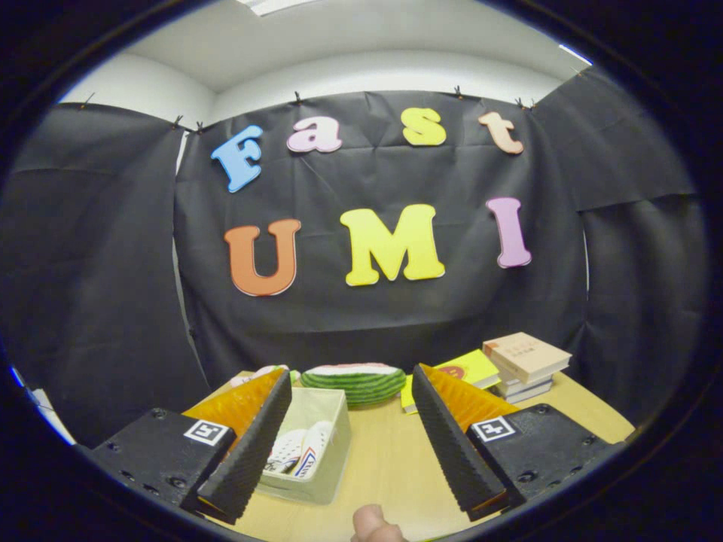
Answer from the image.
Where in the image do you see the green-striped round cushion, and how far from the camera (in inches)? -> (355,382), 22.3 in
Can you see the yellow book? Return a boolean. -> True
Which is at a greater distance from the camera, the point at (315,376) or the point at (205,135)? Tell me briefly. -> The point at (205,135).
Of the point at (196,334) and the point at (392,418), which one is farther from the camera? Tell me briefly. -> It's the point at (196,334).
